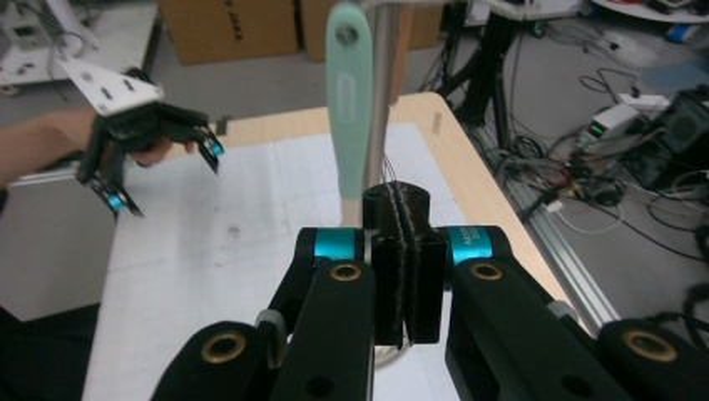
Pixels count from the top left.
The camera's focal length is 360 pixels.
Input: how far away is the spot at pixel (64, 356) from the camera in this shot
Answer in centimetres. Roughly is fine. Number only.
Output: 50
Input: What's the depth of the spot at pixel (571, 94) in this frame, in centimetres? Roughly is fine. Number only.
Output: 179
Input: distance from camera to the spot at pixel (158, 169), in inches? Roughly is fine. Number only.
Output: 24
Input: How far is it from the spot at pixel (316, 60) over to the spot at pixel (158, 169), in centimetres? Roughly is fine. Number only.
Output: 150
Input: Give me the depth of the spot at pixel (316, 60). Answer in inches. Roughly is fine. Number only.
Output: 76
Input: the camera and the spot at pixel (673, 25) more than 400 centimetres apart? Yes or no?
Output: No.
